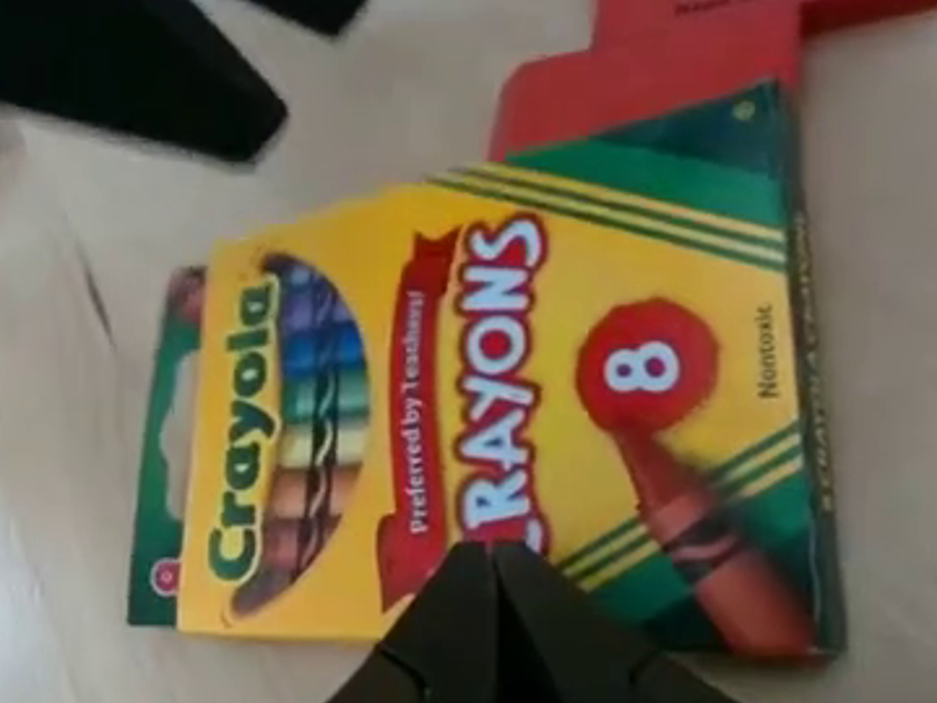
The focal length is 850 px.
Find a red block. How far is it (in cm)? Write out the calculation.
Location: (581, 92)
Edge pixels: (499, 112), (800, 40)
Apparent size = √((800 - 499)² + (112 - 40)²) = 309 px
Actual size ≈ 4.2 cm
Depth = focal length × actual size / apparent size = 850 × 4.2 / 309 = 11.6 cm
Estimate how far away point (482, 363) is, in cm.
11.1
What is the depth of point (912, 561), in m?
0.090
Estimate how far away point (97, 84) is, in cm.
10.6
